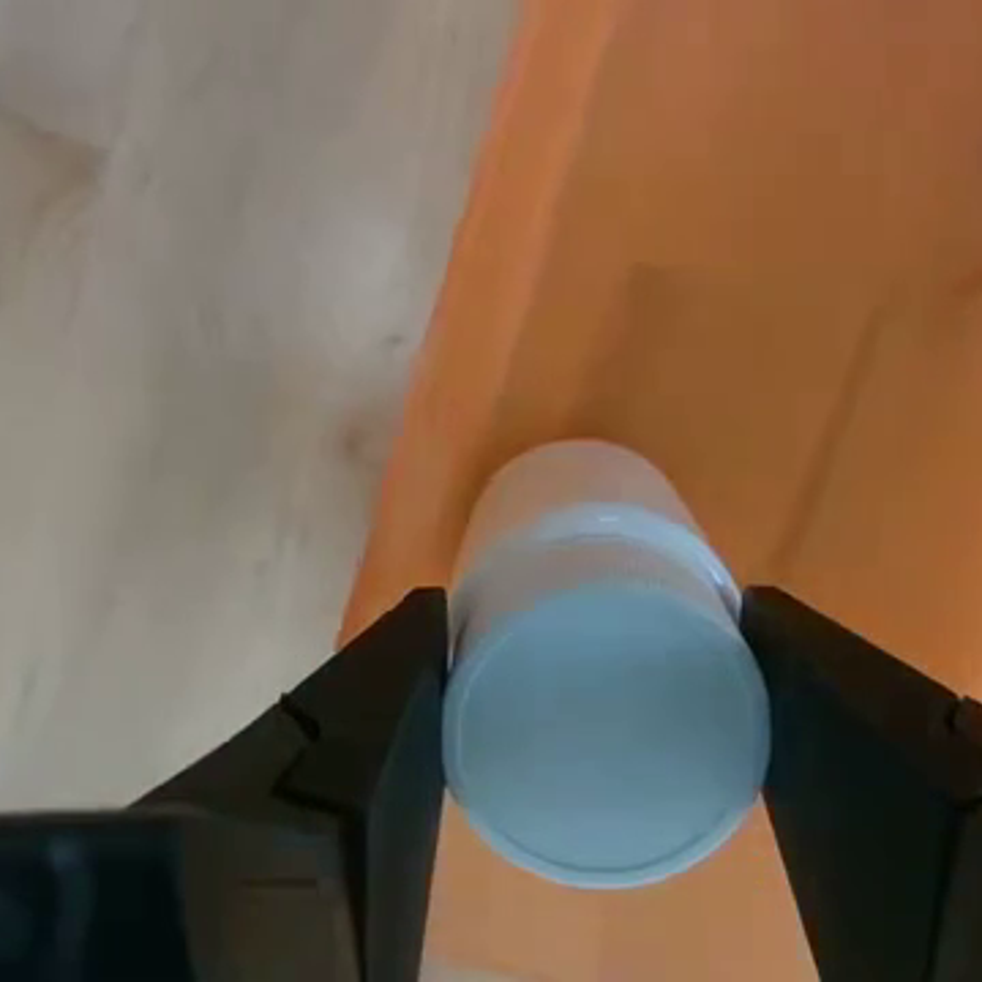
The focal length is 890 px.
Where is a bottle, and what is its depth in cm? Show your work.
Location: (604, 669)
Edge pixels: (448, 664), (754, 664)
Size in pixels = 754 - 448 = 306 px
True size ≈ 2.9 cm
Distance from the camera = focal length * true size / size in pixels = 890 * 2.9 / 306 = 8.4 cm
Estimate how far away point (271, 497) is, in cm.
15.7
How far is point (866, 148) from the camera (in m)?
0.146
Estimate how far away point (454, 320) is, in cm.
15.1
